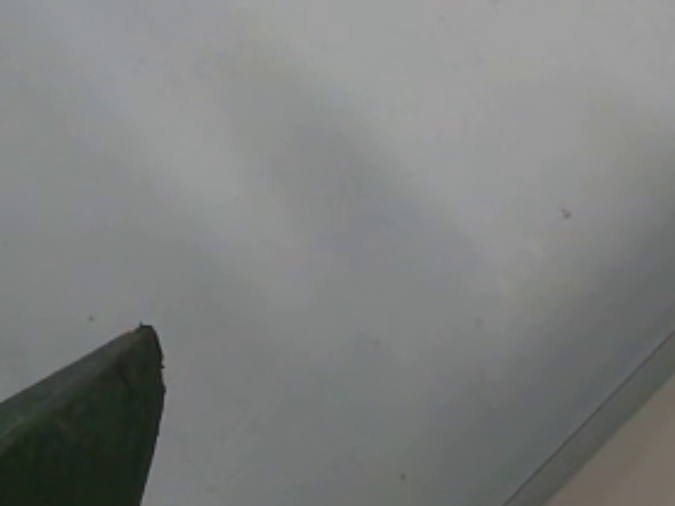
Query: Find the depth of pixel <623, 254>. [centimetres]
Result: Roughly 22.8 centimetres.
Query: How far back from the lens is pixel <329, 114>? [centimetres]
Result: Approximately 21.9 centimetres.
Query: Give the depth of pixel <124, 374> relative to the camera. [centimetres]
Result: Roughly 13.4 centimetres.
